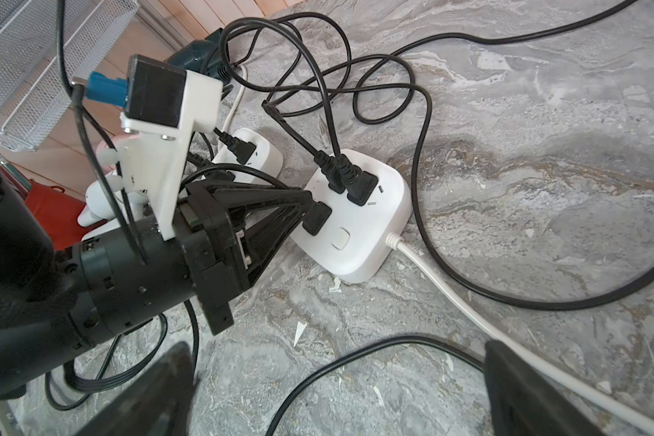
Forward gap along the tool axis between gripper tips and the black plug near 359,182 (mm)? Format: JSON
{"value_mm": 173}
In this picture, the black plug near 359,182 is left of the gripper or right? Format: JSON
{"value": "right"}
